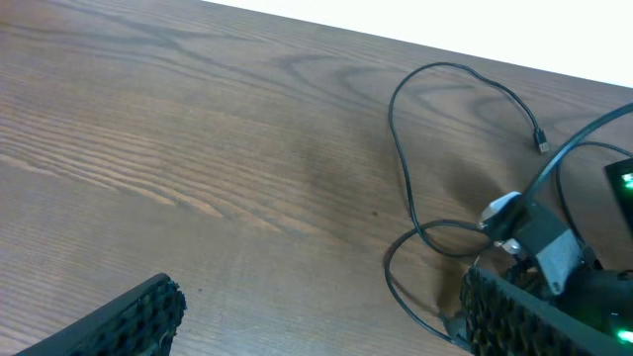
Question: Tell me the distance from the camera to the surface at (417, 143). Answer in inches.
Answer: 17.3 in

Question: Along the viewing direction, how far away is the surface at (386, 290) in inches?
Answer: 14.1 in

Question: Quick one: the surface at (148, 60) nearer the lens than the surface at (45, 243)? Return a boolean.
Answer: false

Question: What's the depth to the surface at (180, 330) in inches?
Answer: 13.1 in

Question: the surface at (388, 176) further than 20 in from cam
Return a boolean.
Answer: false

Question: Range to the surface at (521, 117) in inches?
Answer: 18.4 in

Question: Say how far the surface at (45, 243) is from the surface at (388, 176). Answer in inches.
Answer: 16.3 in

